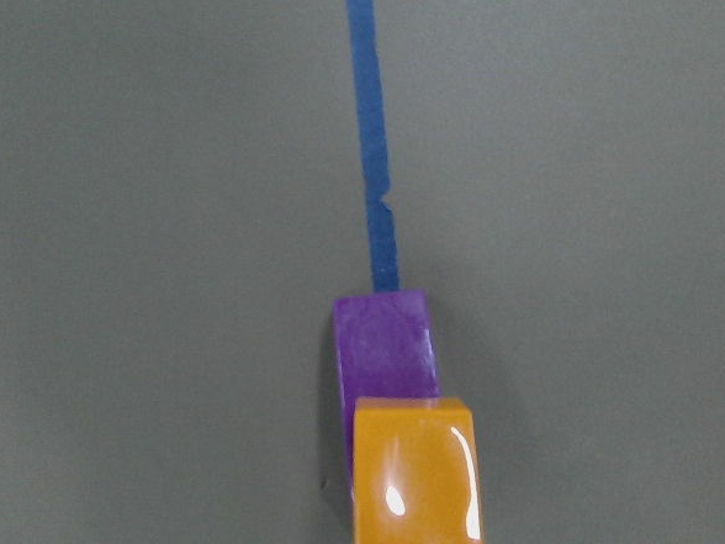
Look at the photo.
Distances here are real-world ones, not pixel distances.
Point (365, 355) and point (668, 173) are 13.1 centimetres apart.
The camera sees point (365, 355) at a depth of 19.0 centimetres.
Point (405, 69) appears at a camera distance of 21.3 centimetres.
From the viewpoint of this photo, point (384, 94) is 21.3 centimetres away.
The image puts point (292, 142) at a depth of 21.2 centimetres.
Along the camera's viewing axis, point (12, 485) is 20.8 centimetres out.
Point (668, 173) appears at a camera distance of 20.9 centimetres.
